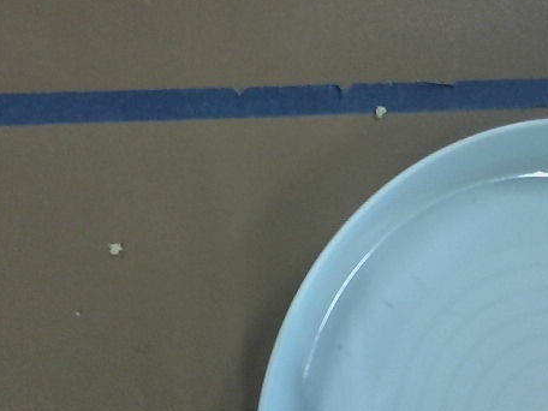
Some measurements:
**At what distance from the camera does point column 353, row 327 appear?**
6.4 inches.

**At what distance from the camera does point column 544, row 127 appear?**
6.2 inches.

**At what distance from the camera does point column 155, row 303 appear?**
6.3 inches.

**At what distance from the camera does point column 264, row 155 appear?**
6.6 inches.

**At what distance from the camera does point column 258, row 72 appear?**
6.7 inches.

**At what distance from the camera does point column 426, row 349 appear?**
6.5 inches.

